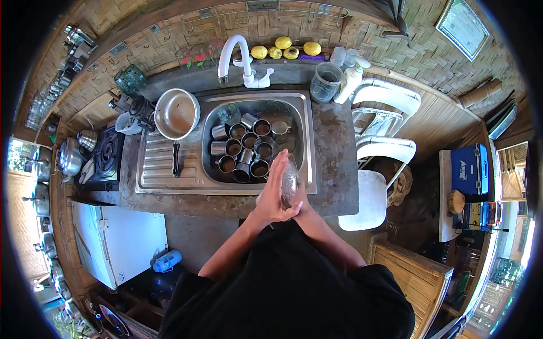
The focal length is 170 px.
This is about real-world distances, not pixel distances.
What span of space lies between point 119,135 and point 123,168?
0.20 metres

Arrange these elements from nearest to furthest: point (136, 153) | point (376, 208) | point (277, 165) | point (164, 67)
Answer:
point (277, 165)
point (164, 67)
point (136, 153)
point (376, 208)

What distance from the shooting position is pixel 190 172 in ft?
1.94

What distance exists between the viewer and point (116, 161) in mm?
595

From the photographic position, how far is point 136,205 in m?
0.57

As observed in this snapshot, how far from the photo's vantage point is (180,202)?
57.6 centimetres

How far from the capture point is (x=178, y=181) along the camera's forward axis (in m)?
0.58

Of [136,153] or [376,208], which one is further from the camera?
[376,208]

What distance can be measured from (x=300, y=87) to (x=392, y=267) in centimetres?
123.8

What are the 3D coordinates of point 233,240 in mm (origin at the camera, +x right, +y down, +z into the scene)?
(-98, 155, 403)

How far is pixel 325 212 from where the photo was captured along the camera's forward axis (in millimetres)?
569

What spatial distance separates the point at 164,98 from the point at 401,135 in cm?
136.4

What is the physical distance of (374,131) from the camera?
0.82 metres

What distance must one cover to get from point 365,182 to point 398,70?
716 millimetres

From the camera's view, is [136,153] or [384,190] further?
[384,190]

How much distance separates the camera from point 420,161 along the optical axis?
3.567 ft

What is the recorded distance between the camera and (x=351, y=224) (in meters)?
0.96

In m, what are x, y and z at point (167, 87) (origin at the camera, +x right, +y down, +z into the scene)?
(-0.435, -0.369, 0.548)

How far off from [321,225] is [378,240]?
1.19 m

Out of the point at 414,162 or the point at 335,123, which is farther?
the point at 414,162

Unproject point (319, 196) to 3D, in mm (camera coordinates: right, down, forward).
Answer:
(157, 65, 573)

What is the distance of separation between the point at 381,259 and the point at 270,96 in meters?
1.37

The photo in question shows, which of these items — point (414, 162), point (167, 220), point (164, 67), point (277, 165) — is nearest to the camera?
point (277, 165)
